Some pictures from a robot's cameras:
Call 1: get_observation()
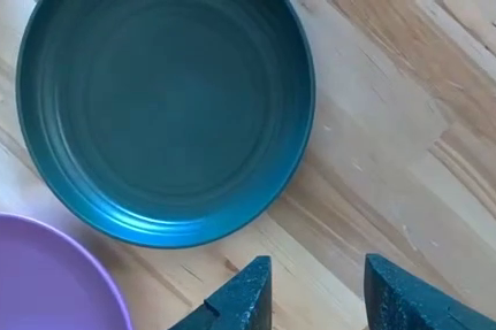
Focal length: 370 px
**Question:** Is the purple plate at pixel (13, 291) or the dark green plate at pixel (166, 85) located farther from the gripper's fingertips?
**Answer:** the purple plate

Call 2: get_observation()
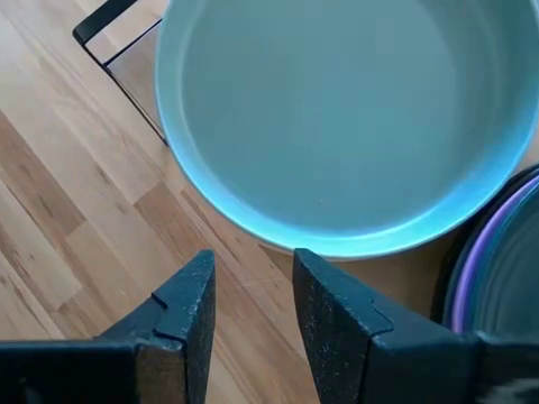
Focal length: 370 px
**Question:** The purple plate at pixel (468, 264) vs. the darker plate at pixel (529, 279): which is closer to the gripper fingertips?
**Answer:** the purple plate

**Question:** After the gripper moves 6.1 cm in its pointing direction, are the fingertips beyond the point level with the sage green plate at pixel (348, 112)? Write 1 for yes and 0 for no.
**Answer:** 0

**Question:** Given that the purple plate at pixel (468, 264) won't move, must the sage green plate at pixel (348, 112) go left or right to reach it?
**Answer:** right

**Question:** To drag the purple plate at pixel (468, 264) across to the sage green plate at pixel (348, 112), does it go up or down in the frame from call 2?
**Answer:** up

